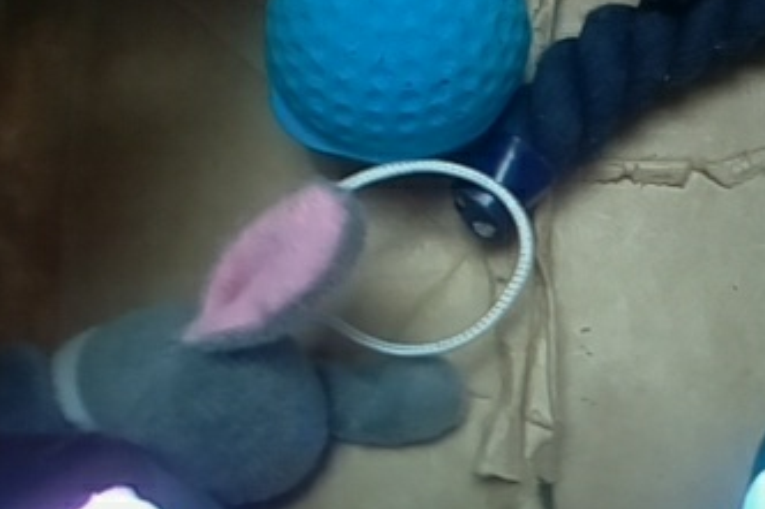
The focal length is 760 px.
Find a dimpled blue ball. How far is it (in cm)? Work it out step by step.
Location: (397, 12)
Edges: (268, 31), (528, 31)
Apparent span = 528 − 268 = 260 px
True span ≈ 3.8 cm
Depth = focal length × true span ÷ apparent span = 760 × 3.8 ÷ 260 = 11.1 cm
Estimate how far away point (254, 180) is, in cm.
14.0
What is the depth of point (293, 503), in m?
0.122
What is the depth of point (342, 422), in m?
0.117
